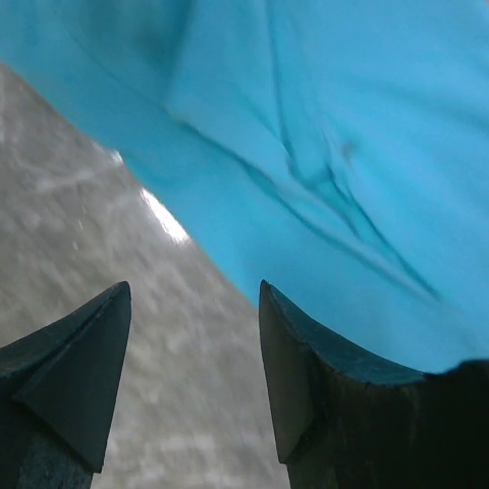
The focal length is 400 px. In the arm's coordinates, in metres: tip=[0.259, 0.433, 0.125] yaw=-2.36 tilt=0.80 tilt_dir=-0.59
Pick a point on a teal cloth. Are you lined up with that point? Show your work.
Teal cloth: at (333, 143)
Going straight down, the gripper lands at: (235, 256)
Offset right in the image ~ 0.058 m
Offset up in the image ~ 0.069 m
Image right, in the arm's axes = (cos(yaw), sin(yaw)) = (cos(-2.36), sin(-2.36)) = (-0.710, -0.704)
Image up, in the arm's axes = (-sin(yaw), cos(yaw)) = (0.704, -0.710)
Move = offset right * image right + offset up * image up = 0.058 * (-0.710, -0.704) + 0.069 * (0.704, -0.710) = (0.007, -0.090) m
Goal = tip + move = (0.259, 0.433) + (0.007, -0.090) = (0.266, 0.343) m
Distance to move = sqrt(0.007**2 + (-0.090)**2) = 0.090 m
Lined up (within 0.02 m)? 0.090 >= 0.02, so no
